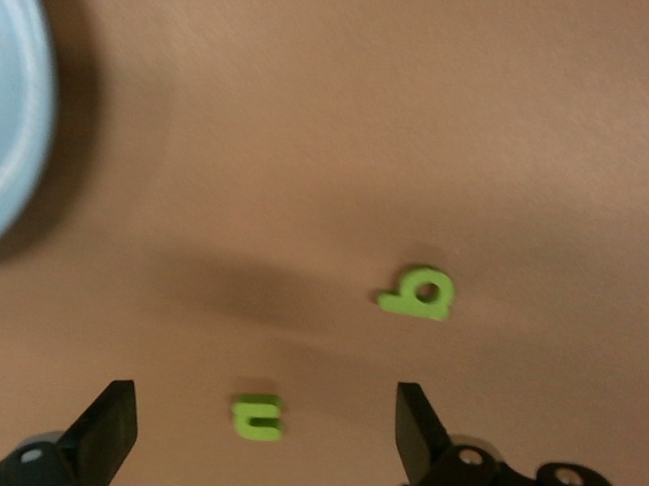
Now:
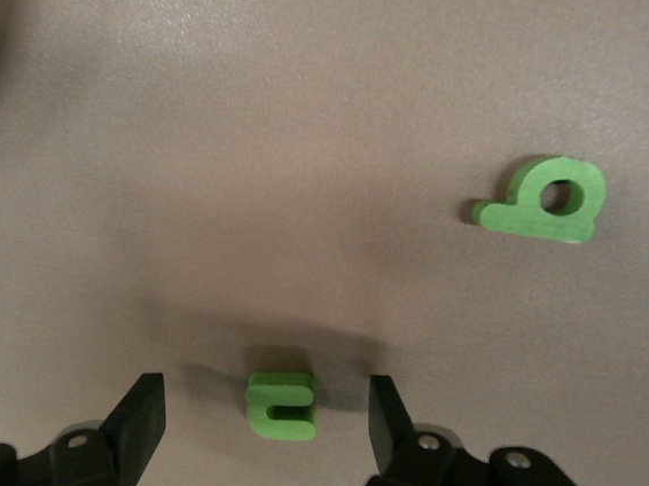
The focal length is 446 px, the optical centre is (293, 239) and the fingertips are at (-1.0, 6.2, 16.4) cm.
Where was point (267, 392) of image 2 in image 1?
[247, 408]
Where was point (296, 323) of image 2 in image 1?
[267, 363]
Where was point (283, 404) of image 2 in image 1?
[259, 416]
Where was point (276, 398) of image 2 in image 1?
[254, 412]
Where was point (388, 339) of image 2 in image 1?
[327, 375]
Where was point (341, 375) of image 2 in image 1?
[296, 398]
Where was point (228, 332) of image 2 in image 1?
[221, 368]
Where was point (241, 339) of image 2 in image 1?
[230, 373]
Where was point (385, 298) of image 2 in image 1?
[324, 349]
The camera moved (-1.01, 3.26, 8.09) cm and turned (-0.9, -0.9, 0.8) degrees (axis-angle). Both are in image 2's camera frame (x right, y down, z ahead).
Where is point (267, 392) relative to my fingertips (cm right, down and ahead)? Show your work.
In image 1: (247, 408)
Lens distortion: small
Corrected for the turn = (247, 408) rotated by (0.9, 0.9, -0.8) degrees = (257, 400)
Disparity in x = 257 - 267 = -10 px
Pixels from centre = 257 - 293 = -36 px
Depth = (focal length * move right - pixels from centre * move ahead) / disparity = (446 * (-1.01) - (-36) * 8.09) / (-10) = (-450.46 - (-291.24)) / (-10) = -159.22 / (-10) = 15.9 cm
Right of the camera = (x - centre x) * depth / focal length = (267 - 293) * 15.9 / 446 = -0.9 cm
Down from the camera = (y - centre y) * depth / focal length = (392 - 239) * 15.9 / 446 = 5.5 cm
From the fingertips = (right, down, depth) - fingertips = (-0.9, 5.5, 15.9) - (-1.0, 6.2, 16.4) = (0.1, -0.7, -0.5) cm
Between the fingers? yes
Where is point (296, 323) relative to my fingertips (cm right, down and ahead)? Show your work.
In image 1: (267, 363)
Lens distortion: small
Corrected for the turn = (267, 363) rotated by (0.9, 0.9, -0.8) degrees = (276, 356)
Disparity in y = 356 - 323 = 33 px
Pixels from centre = 356 - 239 = 117 px
Depth = (focal length * move down - pixels from centre * move ahead) / disparity = (446 * 3.26 - 117 * 8.09) / 33 = (1453.96 - 946.53) / 33 = 507.43 / 33 = 15.4 cm
Right of the camera = (x - centre x) * depth / focal length = (296 - 293) * 15.4 / 446 = 0.1 cm
Down from the camera = (y - centre y) * depth / focal length = (323 - 239) * 15.4 / 446 = 2.9 cm
From the fingertips = (right, down, depth) - fingertips = (0.1, 2.9, 15.4) - (-1.0, 6.2, 16.4) = (1.1, -3.3, -1.0) cm
Between the fingers? no
